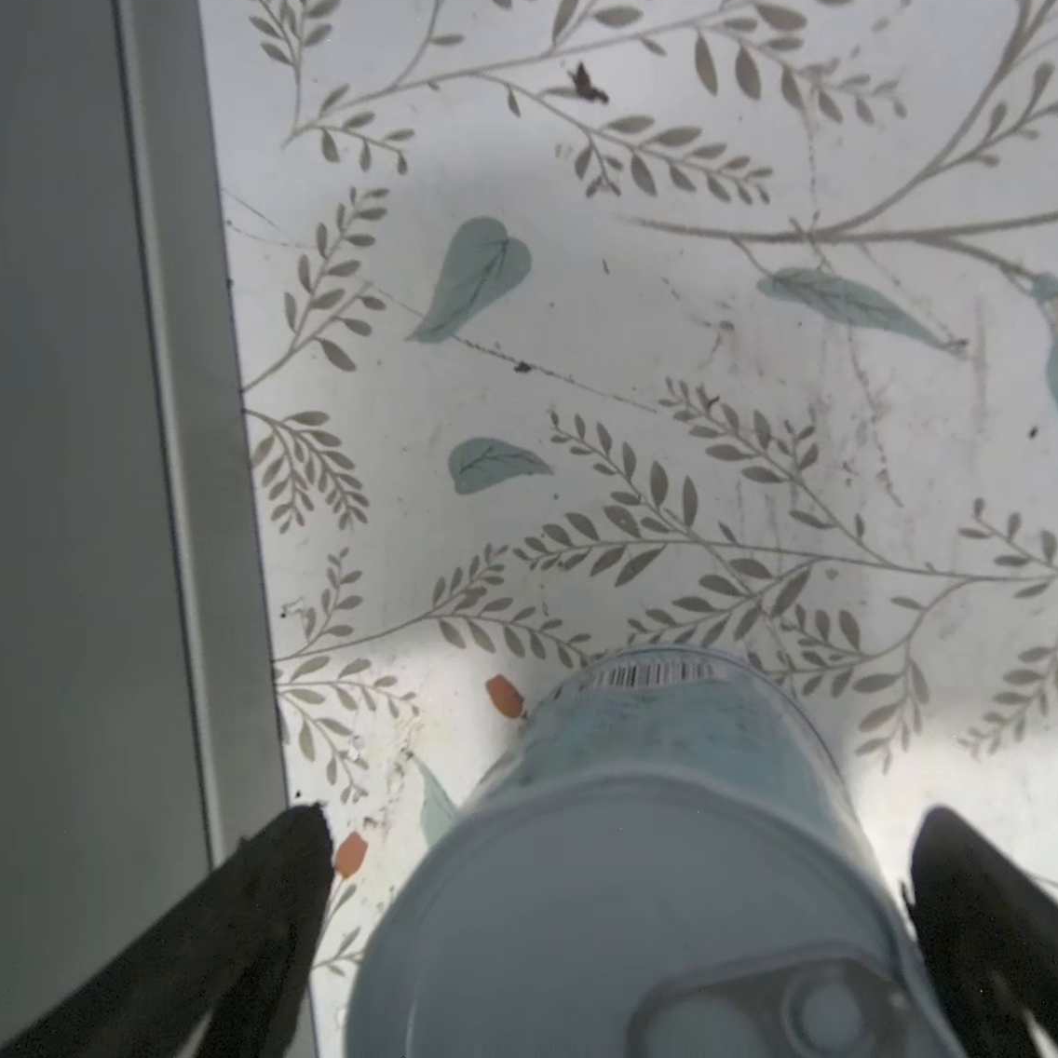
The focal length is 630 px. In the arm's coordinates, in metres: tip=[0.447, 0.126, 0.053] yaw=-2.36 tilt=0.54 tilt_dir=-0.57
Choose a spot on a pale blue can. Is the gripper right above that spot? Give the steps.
Pale blue can: pixel (668, 754)
Spot straight below the gripper: (613, 844)
Gap right in the picture ≈ 0.009 m
Gap up in the picture ≈ 0.018 m
Picture right, in the arm's axes = (cos(yaw), sin(yaw)) = (cos(-2.36), sin(-2.36)) = (-0.710, -0.704)
Picture up, in the arm's axes = (-sin(yaw), cos(yaw)) = (0.704, -0.710)
Move = gap right · picture right + gap up · picture up = 0.009 · (-0.710, -0.704) + 0.018 · (0.704, -0.710) = (0.006, -0.019) m
Goal = tip + move = (0.447, 0.126) + (0.006, -0.019) = (0.453, 0.107) m
Length of the move = √(0.006² + (-0.019)²) = 0.01992 m
Lined up (within 0.02 m)? 0.01992 < 0.02, so yes
